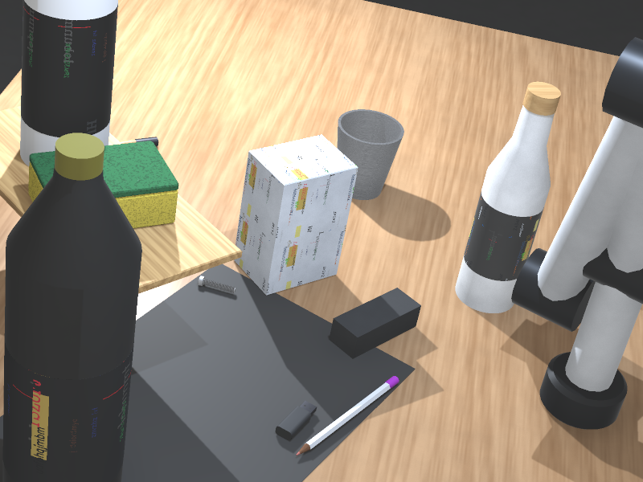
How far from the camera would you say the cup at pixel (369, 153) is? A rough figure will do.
Looks like 132 centimeters.

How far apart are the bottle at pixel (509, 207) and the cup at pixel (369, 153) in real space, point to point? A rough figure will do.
Roughly 20 centimeters in a straight line.

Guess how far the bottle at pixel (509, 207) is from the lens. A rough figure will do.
Close to 117 centimeters.

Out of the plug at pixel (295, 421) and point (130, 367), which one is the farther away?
The plug at pixel (295, 421) is farther.

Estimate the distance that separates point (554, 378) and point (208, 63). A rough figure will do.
Somewhere around 65 centimeters.

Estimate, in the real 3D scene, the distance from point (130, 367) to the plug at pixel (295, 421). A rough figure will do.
Looks like 21 centimeters.

